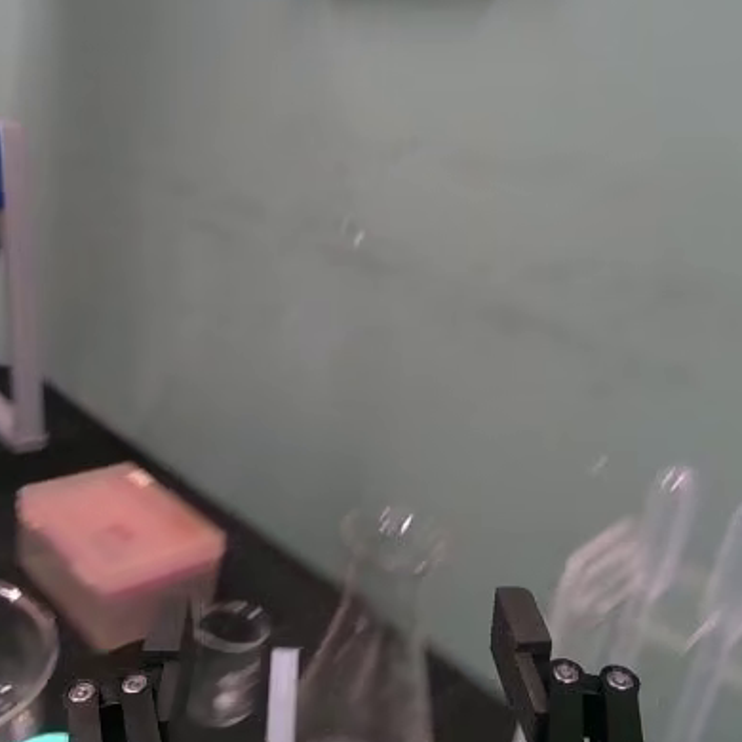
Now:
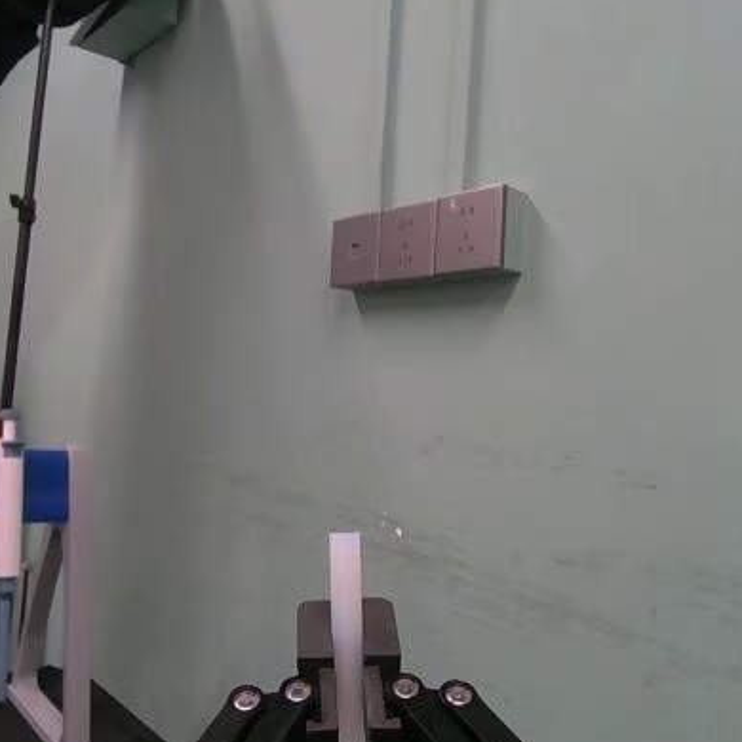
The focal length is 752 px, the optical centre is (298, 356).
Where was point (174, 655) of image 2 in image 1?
[116, 360]
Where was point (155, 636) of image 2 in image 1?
[96, 342]
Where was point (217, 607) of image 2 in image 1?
[161, 314]
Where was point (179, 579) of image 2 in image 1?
[120, 286]
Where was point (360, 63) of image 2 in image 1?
out of view
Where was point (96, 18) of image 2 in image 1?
out of view
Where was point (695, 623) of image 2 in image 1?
[657, 331]
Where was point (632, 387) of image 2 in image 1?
[639, 83]
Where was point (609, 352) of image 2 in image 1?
[620, 42]
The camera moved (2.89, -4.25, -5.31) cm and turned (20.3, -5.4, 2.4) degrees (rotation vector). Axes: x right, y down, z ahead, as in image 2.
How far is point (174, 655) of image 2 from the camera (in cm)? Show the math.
Same point in image 1: (116, 360)
Lens distortion: small
With the camera's turn undone = (116, 360) rotated by (-20.3, 5.4, -2.4) degrees = (187, 643)
Disparity in x = 187 - 174 = 13 px
Pixels from centre = 187 - 298 = -111 px
Depth = (focal length * move right - pixels from centre * move ahead) / disparity = (752 * 2.89 - (-111) * (-5.31)) / 13 = (2173.28 - 589.41) / 13 = 1583.87 / 13 = 121.8 cm
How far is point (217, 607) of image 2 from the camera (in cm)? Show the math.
Same point in image 1: (161, 314)
Lens distortion: small
With the camera's turn undone = (161, 314) rotated by (-20.3, 5.4, -2.4) degrees = (233, 591)
Disparity in x = 233 - 217 = 16 px
Pixels from centre = 233 - 298 = -65 px
Depth = (focal length * move right - pixels from centre * move ahead) / disparity = (752 * 2.89 - (-65) * (-5.31)) / 16 = (2173.28 - 345.15) / 16 = 1828.13 / 16 = 114.3 cm
